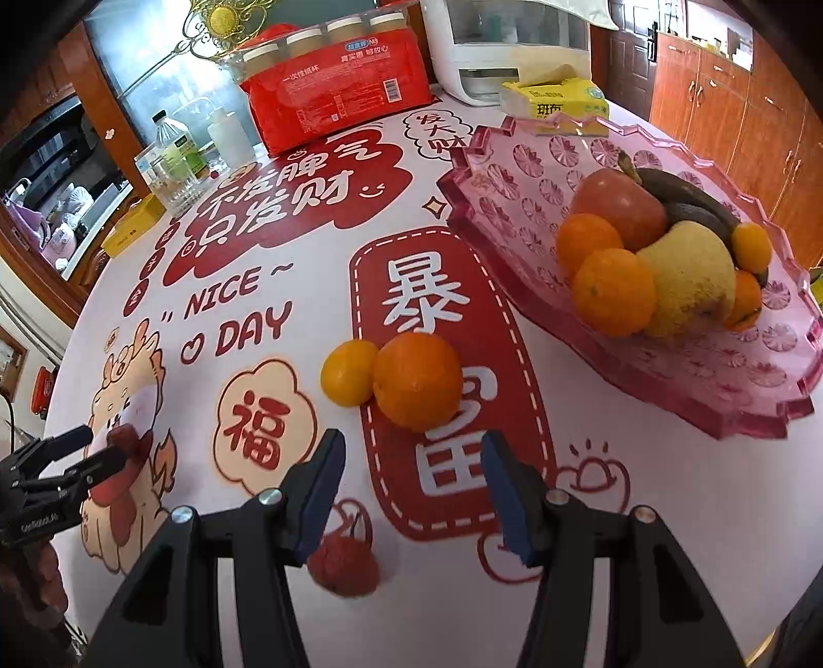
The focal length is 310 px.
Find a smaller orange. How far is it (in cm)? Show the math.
Position in the image: (350, 373)
Edges: (343, 406), (353, 339)
Apparent size = √((353 - 343)² + (406 - 339)²) = 68 px
Actual size ≈ 3.4 cm
Depth = focal length · actual size / apparent size = 310 · 3.4 / 68 = 15.5 cm
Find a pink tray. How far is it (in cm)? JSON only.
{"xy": [669, 386], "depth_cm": 7.6}
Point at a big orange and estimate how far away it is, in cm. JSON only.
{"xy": [418, 381], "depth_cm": 12.8}
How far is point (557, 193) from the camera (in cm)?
19.8
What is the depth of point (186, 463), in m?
0.167
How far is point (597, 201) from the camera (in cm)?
15.0
